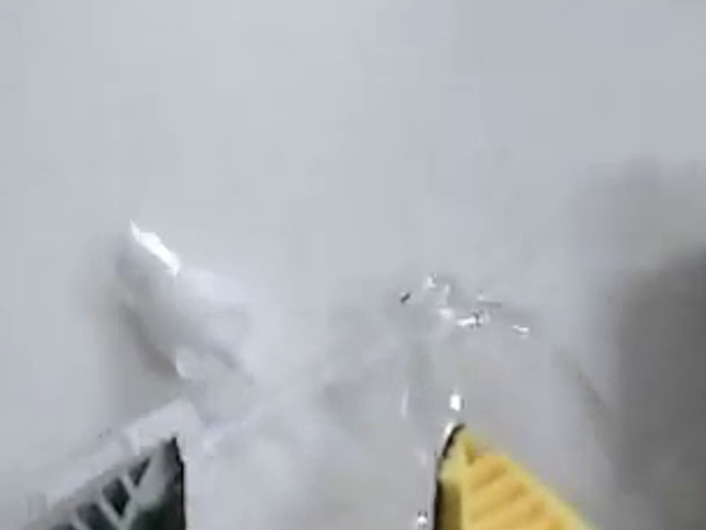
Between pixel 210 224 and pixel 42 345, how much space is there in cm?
5.6

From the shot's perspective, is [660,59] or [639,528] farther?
[660,59]

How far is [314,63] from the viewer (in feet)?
1.044

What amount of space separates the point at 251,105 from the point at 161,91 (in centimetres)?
2.9

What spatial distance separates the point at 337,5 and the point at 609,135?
3.68 inches

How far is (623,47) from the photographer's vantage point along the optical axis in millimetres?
323

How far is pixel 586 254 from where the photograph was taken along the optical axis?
0.919 ft

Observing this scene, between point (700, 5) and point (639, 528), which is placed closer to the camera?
point (639, 528)

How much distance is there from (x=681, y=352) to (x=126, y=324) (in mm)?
137

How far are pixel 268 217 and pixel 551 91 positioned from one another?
0.092m

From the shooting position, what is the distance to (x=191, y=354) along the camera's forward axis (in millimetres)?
259

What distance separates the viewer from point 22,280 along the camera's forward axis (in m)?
0.275

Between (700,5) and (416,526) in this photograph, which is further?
(700,5)

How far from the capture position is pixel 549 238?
0.283 meters

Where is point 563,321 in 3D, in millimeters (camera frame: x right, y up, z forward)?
(52, -14, 267)

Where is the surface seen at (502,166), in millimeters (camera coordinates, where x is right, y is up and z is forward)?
(41, 27, 297)

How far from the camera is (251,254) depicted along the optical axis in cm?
27.9

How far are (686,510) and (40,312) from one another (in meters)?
0.163

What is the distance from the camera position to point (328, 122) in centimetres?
30.6

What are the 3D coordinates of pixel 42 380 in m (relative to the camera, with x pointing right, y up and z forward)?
(-0.077, -0.029, 0.256)

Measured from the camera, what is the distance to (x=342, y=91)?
31.2 centimetres
